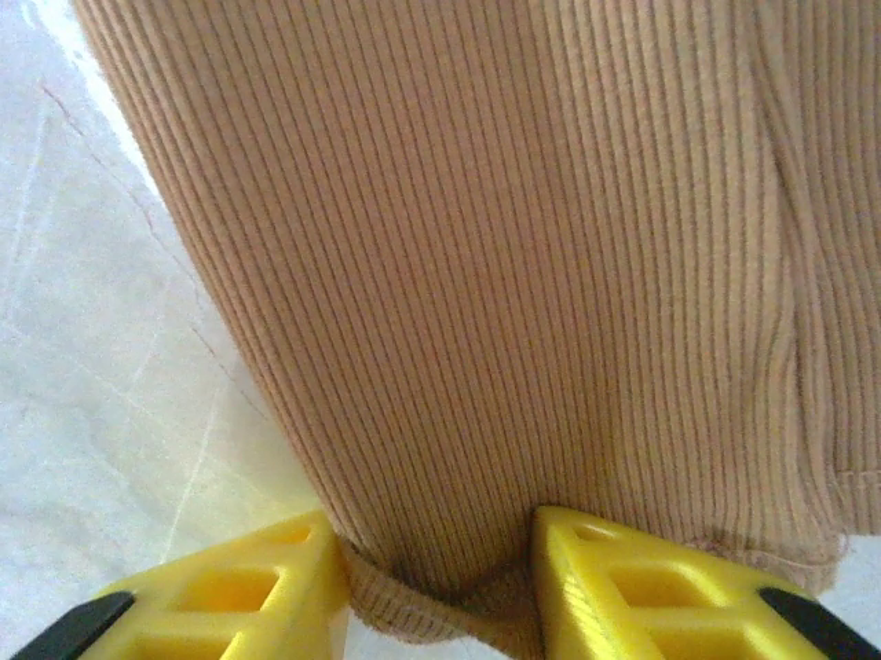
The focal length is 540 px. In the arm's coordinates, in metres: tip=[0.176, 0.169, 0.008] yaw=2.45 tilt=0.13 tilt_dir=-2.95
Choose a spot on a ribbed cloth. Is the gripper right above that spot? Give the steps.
Ribbed cloth: at (533, 253)
Where the gripper would land: (442, 535)
Error right in the picture ≈ 0.013 m
Error up in the picture ≈ 0.050 m
Picture right, in the arm's axes = (cos(yaw), sin(yaw)) = (cos(2.45), sin(2.45)) = (-0.770, 0.638)
Picture up, in the arm's axes = (-sin(yaw), cos(yaw)) = (-0.638, -0.770)
Move = error right * picture right + error up * picture up = 0.013 * (-0.770, 0.638) + 0.050 * (-0.638, -0.770) = (-0.042, -0.030) m
New position = tip + move = (0.176, 0.169) + (-0.042, -0.030) = (0.134, 0.139) m
Length of the move = sqrt((-0.042)^2 + (-0.030)^2) = 0.052 m
Lined up (within 0.02 m)? 0.052 >= 0.02, so no
